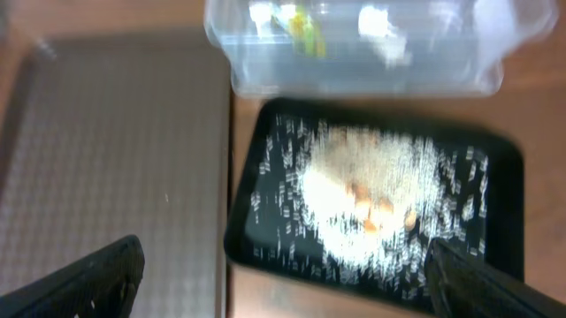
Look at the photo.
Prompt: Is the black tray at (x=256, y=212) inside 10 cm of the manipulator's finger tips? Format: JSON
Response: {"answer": false}

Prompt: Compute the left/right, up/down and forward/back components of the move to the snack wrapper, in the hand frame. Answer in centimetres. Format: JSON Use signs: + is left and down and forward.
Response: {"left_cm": -2.5, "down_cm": -7.8, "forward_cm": 35.0}

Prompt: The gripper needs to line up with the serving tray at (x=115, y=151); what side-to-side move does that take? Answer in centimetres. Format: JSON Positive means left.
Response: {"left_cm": 20.8}

